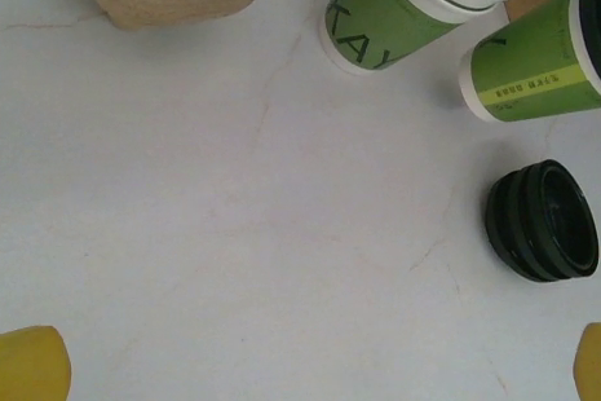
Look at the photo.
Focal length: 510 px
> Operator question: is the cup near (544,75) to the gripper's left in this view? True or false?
False.
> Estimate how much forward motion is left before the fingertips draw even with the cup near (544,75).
23.6 centimeters.
